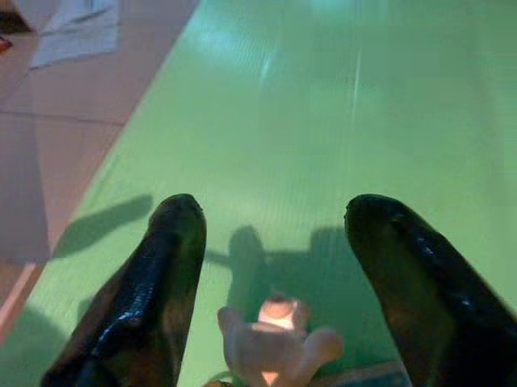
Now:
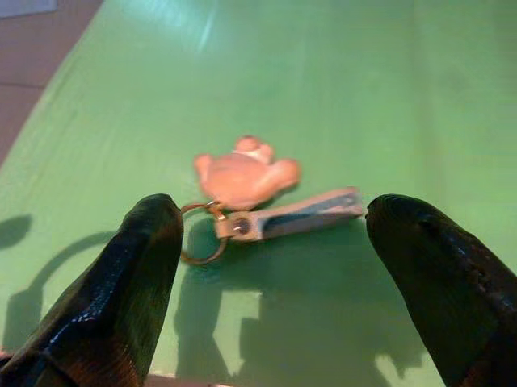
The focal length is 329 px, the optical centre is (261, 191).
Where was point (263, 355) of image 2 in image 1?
out of view
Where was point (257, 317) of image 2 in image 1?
out of view
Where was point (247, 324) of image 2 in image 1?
out of view
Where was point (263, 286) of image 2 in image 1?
out of view
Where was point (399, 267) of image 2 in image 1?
on the gripper
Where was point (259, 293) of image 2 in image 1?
out of view
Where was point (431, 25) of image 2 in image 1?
out of view
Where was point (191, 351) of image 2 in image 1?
out of view
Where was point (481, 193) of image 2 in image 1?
out of view
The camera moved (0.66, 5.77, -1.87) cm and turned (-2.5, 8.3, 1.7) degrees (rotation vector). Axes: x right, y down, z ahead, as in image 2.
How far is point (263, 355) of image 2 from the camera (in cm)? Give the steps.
Same point in image 1: out of view, so can't triangulate
Estimated depth ≈ 12.3 cm
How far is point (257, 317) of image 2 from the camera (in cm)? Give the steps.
Same point in image 1: out of view, so can't triangulate
Estimated depth ≈ 12.9 cm
